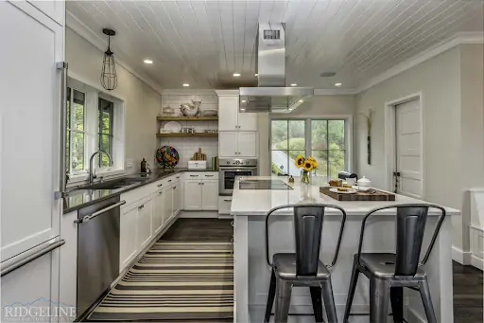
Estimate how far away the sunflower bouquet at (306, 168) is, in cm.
255.9
